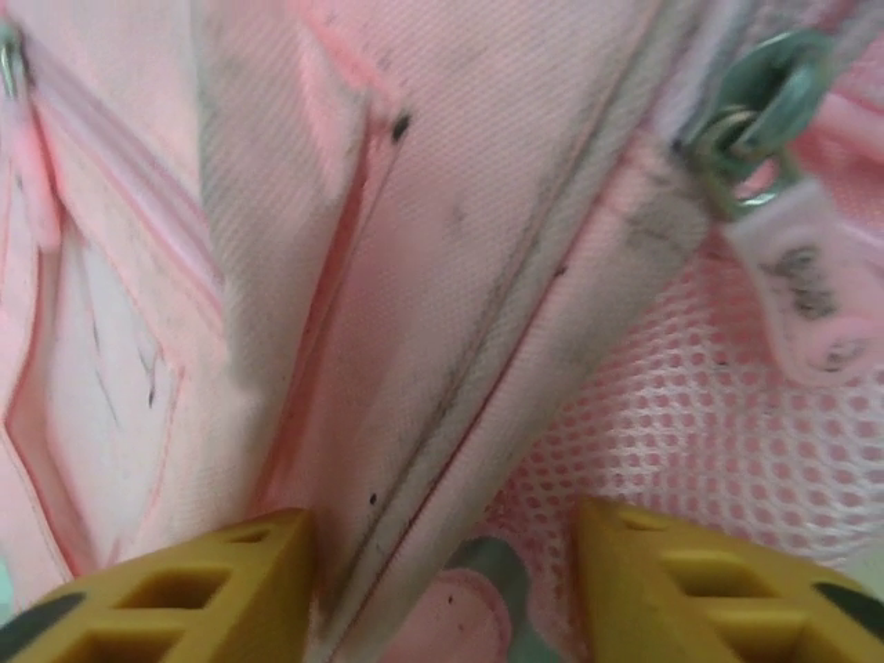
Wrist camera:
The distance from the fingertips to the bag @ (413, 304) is 4.2 cm.
